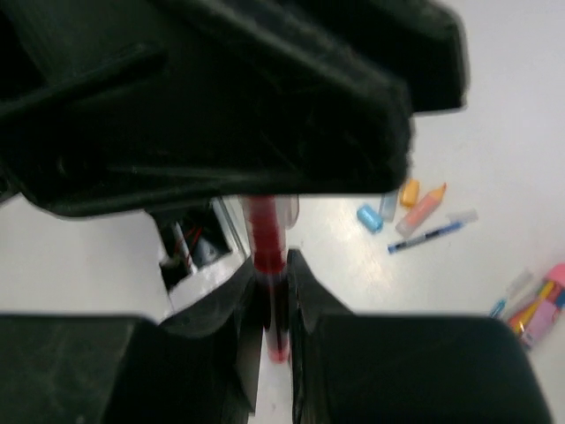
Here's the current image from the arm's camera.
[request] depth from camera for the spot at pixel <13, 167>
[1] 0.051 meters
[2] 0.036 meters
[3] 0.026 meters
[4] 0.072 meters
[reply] [4] 0.072 meters
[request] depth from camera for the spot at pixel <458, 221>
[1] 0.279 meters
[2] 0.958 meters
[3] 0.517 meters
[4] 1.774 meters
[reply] [3] 0.517 meters
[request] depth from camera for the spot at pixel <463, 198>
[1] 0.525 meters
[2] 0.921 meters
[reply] [1] 0.525 meters
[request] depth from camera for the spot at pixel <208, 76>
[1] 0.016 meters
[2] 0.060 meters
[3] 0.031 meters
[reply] [2] 0.060 meters
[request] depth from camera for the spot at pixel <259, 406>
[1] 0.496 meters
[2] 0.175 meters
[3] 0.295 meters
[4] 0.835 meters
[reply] [1] 0.496 meters
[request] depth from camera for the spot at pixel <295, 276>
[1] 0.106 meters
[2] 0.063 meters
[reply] [1] 0.106 meters
